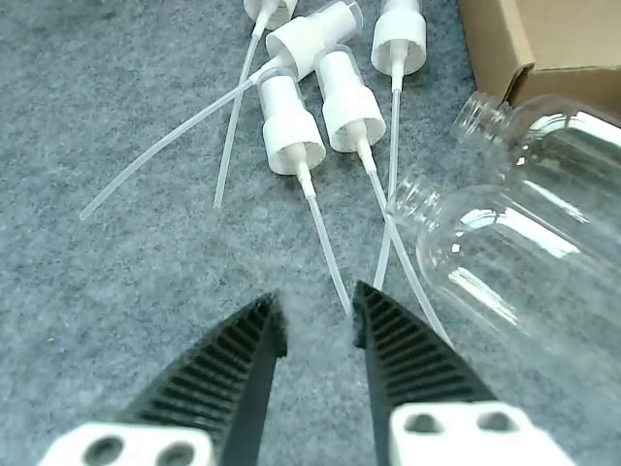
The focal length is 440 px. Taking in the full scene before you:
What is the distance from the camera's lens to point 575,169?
0.165 metres

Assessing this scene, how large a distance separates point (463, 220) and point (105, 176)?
5.76 inches

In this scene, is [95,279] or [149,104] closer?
[95,279]

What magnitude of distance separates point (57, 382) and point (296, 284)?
3.67 inches

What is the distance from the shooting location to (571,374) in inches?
5.63

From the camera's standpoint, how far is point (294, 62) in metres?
0.187

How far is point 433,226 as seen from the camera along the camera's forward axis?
163mm

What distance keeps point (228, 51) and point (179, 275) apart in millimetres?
104

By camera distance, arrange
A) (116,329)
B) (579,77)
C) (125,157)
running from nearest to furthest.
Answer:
(579,77) < (116,329) < (125,157)

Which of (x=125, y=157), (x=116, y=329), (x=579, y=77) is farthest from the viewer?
(x=125, y=157)

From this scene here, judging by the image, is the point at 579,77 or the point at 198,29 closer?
the point at 579,77

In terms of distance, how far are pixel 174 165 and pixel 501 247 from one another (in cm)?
13.2

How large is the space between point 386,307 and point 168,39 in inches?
6.49

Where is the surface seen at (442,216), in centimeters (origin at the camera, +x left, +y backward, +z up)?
(-5.0, -16.5, 0.5)

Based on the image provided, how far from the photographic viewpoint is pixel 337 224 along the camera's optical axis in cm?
16.8

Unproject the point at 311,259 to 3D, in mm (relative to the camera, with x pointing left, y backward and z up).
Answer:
(-1, -165, -11)

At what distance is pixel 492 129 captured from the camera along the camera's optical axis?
0.555ft

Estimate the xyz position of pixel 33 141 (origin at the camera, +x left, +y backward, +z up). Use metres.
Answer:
(0.122, -0.195, 0.040)

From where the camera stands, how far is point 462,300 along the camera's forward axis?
0.505 ft

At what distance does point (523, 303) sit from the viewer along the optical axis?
15.1 centimetres

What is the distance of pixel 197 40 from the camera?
203 mm

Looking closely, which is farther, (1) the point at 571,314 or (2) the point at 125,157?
(2) the point at 125,157

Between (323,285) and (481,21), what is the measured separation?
0.119 metres
